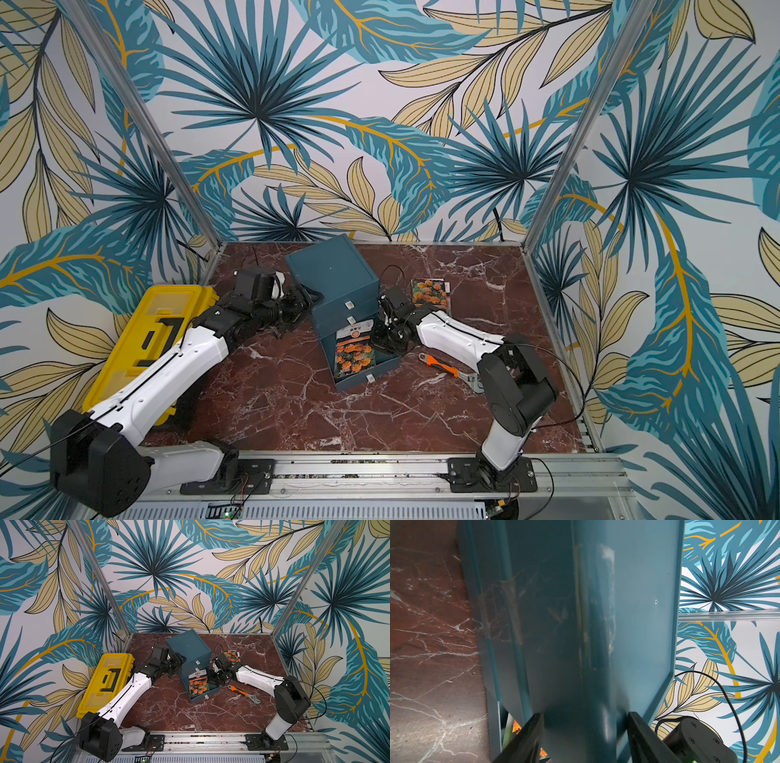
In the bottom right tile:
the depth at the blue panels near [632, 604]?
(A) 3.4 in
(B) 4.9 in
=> (A)
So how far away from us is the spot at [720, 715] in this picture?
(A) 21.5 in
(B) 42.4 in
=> (A)
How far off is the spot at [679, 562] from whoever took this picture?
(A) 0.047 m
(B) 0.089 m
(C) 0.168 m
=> (C)
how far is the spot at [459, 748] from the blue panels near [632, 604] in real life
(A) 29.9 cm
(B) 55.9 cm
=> (A)
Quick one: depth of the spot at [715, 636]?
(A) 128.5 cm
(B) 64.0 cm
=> (B)
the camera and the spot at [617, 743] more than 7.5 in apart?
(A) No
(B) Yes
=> (A)
